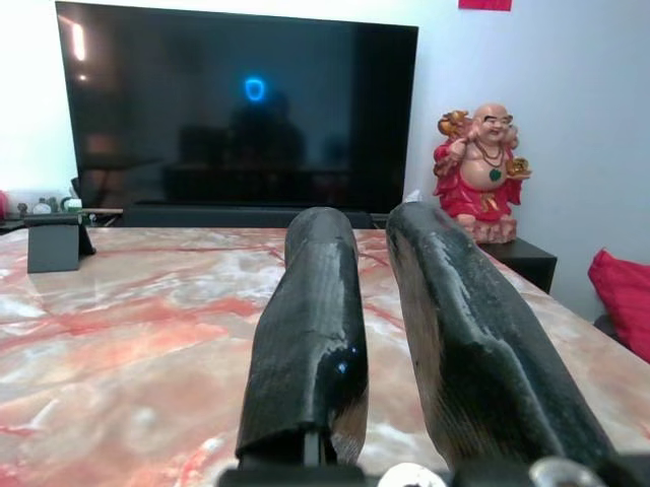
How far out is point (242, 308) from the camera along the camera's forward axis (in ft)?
1.57

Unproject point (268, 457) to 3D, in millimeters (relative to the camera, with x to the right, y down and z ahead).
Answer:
(-9, 35, 65)

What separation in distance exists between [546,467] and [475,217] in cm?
135.9

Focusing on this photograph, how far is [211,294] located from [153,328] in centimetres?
9.5

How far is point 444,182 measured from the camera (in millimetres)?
1361

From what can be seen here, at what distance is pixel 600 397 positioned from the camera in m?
0.35

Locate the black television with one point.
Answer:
(234, 113)

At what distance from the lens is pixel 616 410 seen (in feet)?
1.09

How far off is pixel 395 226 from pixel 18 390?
374 millimetres

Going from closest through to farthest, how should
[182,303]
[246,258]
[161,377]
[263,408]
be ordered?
[263,408]
[161,377]
[182,303]
[246,258]

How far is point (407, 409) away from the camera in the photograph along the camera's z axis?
1.053 ft

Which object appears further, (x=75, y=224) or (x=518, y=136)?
(x=518, y=136)

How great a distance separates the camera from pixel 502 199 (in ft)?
4.55

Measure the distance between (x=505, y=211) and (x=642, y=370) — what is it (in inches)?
41.87

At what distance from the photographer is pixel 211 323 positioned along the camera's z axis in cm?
44.3

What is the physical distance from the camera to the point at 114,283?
0.54 meters

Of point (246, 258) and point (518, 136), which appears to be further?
point (518, 136)

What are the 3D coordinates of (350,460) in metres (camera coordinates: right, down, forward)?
(0.005, 0.043, 0.078)
